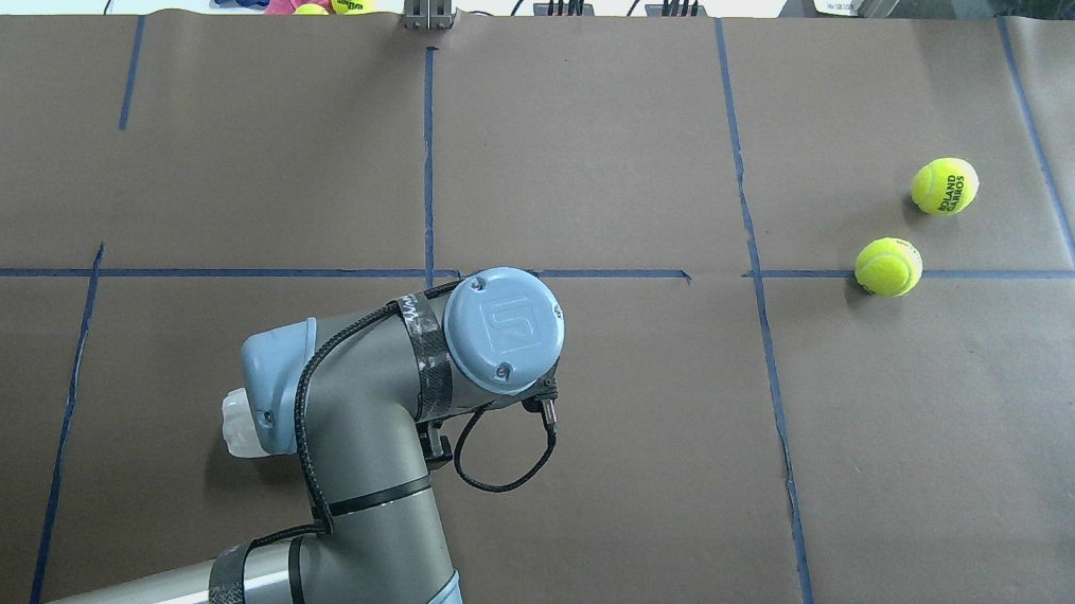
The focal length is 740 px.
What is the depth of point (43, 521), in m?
0.789
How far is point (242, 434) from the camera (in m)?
0.765
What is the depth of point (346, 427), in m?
0.428
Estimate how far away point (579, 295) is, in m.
0.891
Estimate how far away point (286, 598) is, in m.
0.422
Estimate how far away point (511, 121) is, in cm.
97.9
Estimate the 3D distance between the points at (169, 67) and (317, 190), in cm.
27.8
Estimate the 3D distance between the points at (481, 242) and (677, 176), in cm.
27.0
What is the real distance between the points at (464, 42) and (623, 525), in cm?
67.8
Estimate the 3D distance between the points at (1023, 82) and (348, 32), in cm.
92.7
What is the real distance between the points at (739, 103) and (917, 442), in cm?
48.3
